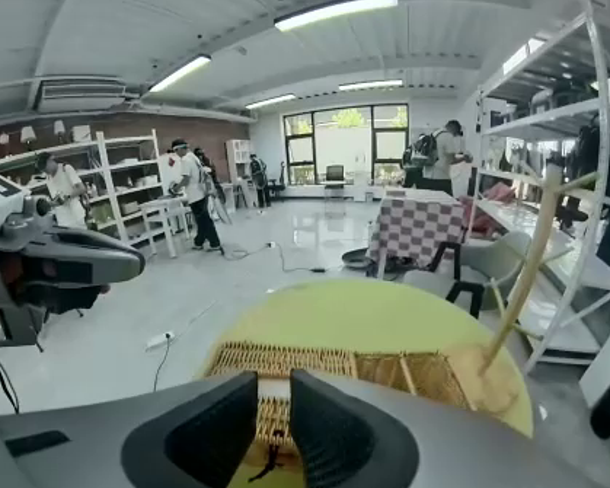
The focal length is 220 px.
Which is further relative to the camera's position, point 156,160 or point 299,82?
point 299,82

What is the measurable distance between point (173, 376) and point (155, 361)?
21.0cm

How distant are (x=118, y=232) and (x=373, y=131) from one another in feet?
19.23

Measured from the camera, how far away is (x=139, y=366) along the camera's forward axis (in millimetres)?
1036

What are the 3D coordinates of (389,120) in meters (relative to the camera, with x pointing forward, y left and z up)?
(4.949, -2.091, 3.006)

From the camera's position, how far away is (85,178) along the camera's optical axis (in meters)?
2.35

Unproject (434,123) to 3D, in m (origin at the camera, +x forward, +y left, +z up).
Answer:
(4.478, -3.008, 2.777)

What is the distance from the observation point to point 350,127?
5306 mm

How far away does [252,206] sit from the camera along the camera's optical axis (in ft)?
17.58

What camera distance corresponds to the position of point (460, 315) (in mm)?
456

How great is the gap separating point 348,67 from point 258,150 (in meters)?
3.51

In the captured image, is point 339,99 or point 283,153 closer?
point 339,99

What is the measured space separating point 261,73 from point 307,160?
8.650 ft

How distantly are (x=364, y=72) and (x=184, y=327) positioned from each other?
447.3 cm

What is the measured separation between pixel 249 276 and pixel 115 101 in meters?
3.59

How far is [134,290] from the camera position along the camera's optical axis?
6.191ft

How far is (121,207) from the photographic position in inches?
108.98

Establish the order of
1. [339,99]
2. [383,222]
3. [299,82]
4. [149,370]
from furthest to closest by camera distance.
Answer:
[339,99]
[299,82]
[383,222]
[149,370]

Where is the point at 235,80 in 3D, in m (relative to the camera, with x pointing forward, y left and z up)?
(3.637, 1.261, 3.196)

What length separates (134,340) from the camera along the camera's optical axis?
48.95 inches

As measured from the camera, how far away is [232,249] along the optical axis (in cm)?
285.0

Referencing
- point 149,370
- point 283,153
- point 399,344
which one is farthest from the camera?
point 283,153

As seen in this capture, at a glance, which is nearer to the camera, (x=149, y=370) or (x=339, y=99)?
(x=149, y=370)
